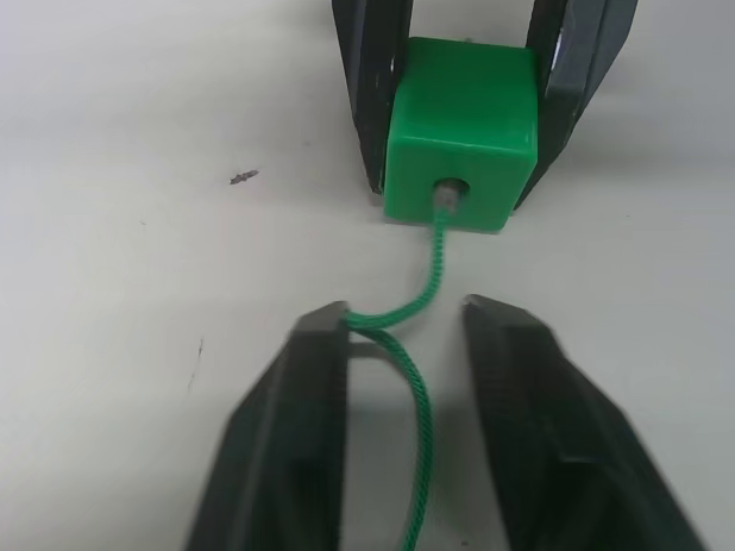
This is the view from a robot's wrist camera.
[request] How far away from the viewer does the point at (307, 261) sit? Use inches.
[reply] 4.3 inches
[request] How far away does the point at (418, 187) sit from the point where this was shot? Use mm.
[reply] 99 millimeters
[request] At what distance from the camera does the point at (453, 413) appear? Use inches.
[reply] 3.6 inches
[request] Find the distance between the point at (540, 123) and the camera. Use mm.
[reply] 93 millimeters
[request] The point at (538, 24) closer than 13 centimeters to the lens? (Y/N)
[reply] Y
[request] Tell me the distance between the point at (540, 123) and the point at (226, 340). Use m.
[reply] 0.079 meters
